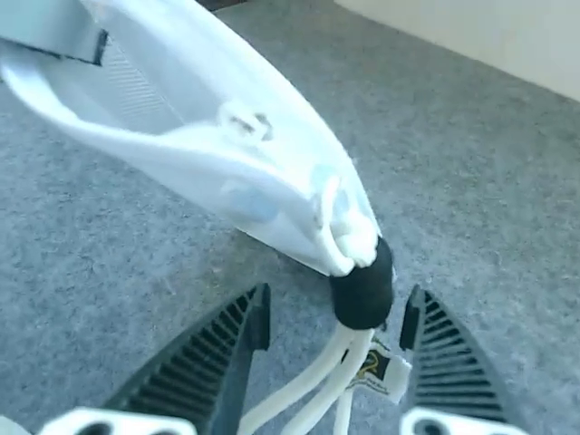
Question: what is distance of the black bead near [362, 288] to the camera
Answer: Maybe 11 centimeters.

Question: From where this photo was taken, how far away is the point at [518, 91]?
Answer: Maybe 43 centimeters.

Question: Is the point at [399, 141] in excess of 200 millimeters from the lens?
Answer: Yes

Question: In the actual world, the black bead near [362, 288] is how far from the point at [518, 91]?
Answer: Estimated: 41 centimeters.

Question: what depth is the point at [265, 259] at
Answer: Approximately 28 centimeters.

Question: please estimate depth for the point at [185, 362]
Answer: Close to 9 centimeters.

